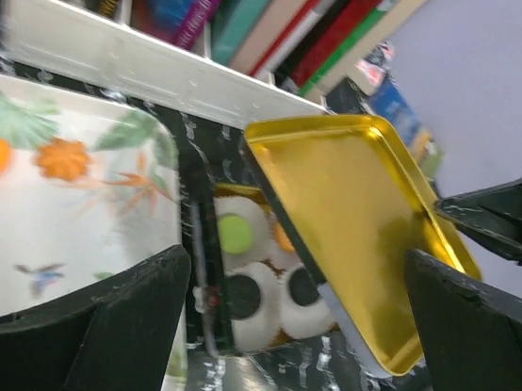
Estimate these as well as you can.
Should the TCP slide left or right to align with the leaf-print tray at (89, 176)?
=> Should be left.
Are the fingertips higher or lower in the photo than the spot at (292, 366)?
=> In the photo, the fingertips appear higher than the spot at (292, 366).
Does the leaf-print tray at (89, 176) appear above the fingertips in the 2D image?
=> Yes.
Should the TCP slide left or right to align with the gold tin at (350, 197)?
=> Should be right.
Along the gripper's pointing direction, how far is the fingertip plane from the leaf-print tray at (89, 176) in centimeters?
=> Approx. 16.2 cm.
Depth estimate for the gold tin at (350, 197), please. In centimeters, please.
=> About 27.3 cm from the camera.
